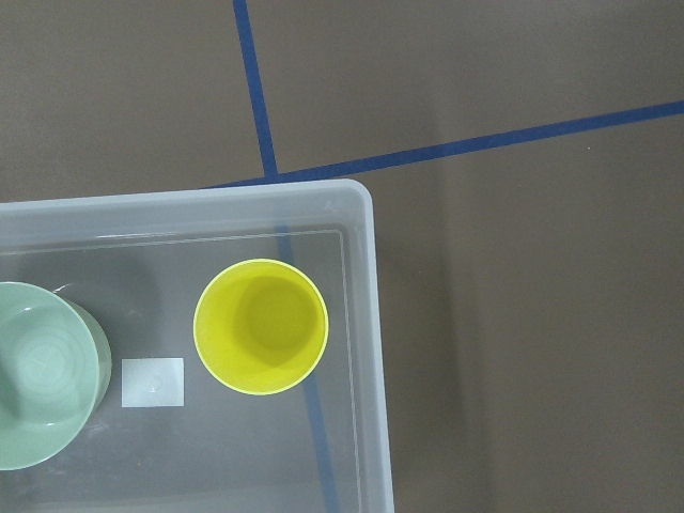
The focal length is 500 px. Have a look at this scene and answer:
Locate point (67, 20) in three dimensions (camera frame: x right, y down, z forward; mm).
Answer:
(-207, -180, 374)

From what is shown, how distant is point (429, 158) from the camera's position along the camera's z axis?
372 mm

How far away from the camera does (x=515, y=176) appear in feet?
1.223

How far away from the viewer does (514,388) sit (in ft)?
1.196

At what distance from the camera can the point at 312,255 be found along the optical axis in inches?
14.45

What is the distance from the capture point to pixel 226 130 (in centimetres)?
37.1

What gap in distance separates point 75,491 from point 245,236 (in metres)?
0.219

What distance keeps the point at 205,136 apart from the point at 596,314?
1.048 feet

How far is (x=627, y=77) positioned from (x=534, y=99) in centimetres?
7.5

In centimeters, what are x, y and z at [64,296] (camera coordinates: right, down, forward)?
(-20.3, 2.7, 36.3)

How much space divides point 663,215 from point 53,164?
457 millimetres

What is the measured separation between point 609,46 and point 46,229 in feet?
1.405

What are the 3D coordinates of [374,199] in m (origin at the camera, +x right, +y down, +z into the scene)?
(0.024, -0.045, 0.371)

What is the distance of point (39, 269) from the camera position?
0.363 m

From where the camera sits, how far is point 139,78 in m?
0.372

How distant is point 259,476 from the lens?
1.174ft

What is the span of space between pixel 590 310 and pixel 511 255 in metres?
0.071

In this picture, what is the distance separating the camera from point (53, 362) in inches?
14.13
